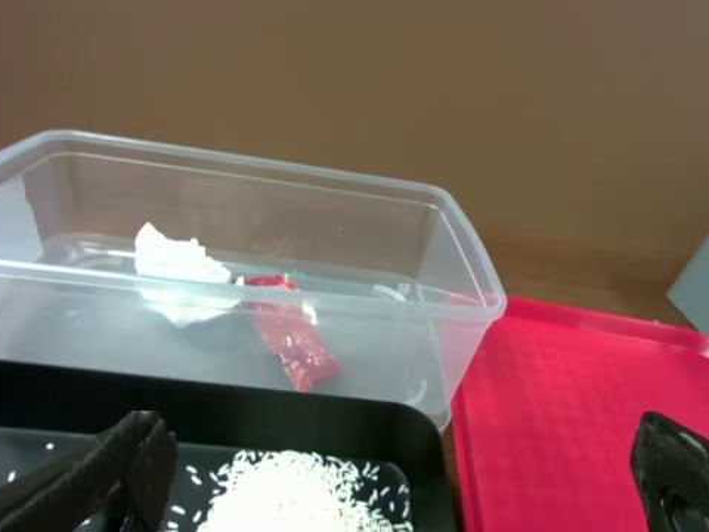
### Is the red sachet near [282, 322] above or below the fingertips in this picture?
The red sachet near [282, 322] appears above the fingertips in the picture.

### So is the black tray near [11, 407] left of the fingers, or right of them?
In the photo, the black tray near [11, 407] is found to the left of the gripper.

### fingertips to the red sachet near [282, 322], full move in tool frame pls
The fingertips will meet the red sachet near [282, 322] after a gripper-frame move of 6.4 centimetres left, 6.5 centimetres down and 14.3 centimetres forward.

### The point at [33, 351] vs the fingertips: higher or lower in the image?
The point at [33, 351] is higher in the image.

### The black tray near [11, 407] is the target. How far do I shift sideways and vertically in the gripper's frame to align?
To line the gripper up with the black tray near [11, 407] in its own frame, it should move 20.5 centimetres left and 10.2 centimetres down.

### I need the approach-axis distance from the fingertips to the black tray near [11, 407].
Depth-wise, along the approach, the black tray near [11, 407] lies in front of the fingers by 11.8 centimetres.

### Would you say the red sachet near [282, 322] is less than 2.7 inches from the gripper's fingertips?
Nope

